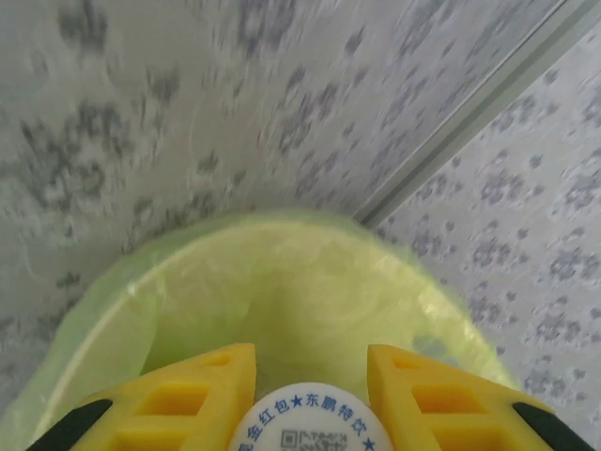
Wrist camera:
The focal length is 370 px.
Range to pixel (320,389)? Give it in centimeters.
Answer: Looking through the camera, pixel (320,389) is about 7.2 cm away.
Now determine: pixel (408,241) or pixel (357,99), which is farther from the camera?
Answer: Between pixel (408,241) and pixel (357,99), the more distant from the lens is pixel (408,241).
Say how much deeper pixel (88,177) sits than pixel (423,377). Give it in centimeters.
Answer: Depth-wise, pixel (88,177) exceeds pixel (423,377) by 5.5 cm.
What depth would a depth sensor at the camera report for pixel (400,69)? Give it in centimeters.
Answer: From the lens, pixel (400,69) is about 22.4 cm away.
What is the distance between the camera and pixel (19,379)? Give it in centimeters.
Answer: The range from the camera to pixel (19,379) is 23.0 cm.
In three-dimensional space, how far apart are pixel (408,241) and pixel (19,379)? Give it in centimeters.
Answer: Measured point to point, pixel (408,241) and pixel (19,379) are 46.3 cm apart.
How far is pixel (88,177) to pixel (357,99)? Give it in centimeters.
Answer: The distance of pixel (88,177) from pixel (357,99) is about 15.2 cm.
